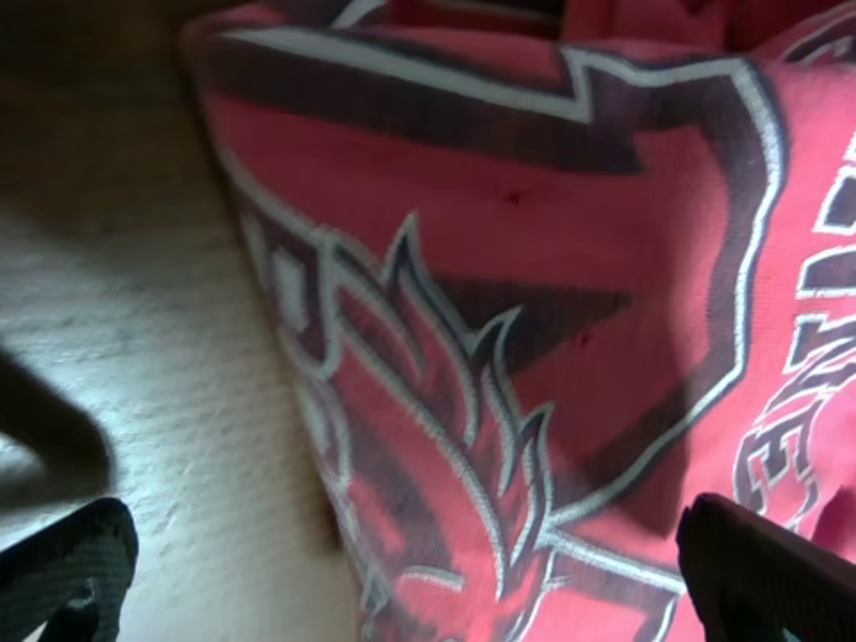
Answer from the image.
**Question:** Do you need to move left to be aligned with the coral cloth at [609, 207]? Write 1 for yes and 0 for no.
**Answer:** 0

**Question:** Report the distance the coral cloth at [609, 207] lies ahead of the fingertips along the gripper's heading.
**Answer:** 1.0 centimetres

**Question:** From the gripper's perspective, how far above or below its aim is the coral cloth at [609, 207]?
**Answer:** 5.1 centimetres up

